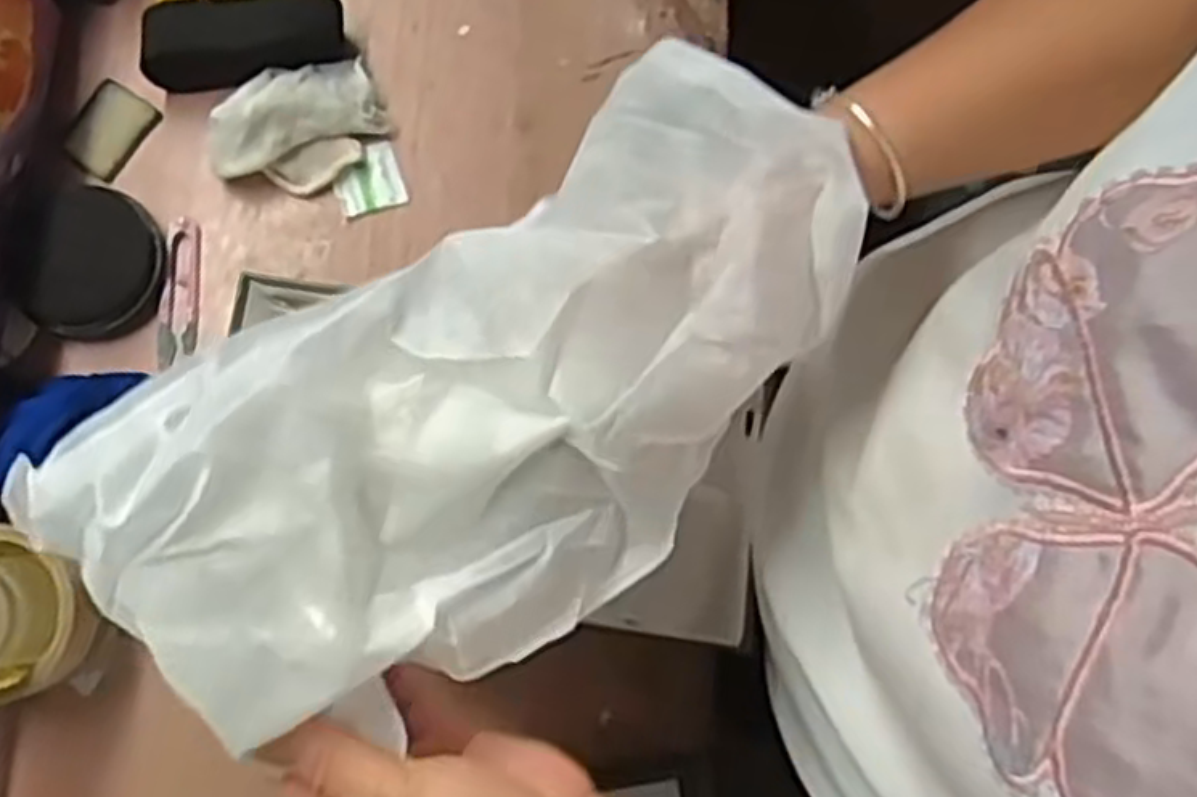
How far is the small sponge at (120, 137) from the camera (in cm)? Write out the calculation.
Edges: (138, 94), (79, 167)
Actual span ≈ 6.2 cm
Span in the image = √((138 - 79)² + (167 - 94)²) = 94 px
Focal length ≈ 1070 px
Depth = focal length × actual span / span in the image = 1070 × 6.2 / 94 = 70.6 cm
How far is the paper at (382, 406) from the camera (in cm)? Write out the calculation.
Edges: (115, 624), (849, 145)
Actual span ≈ 31.6 cm
Span in the image = √((849 - 115)² + (624 - 145)²) = 876 px
Depth = focal length × actual span / span in the image = 1070 × 31.6 / 876 = 38.6 cm
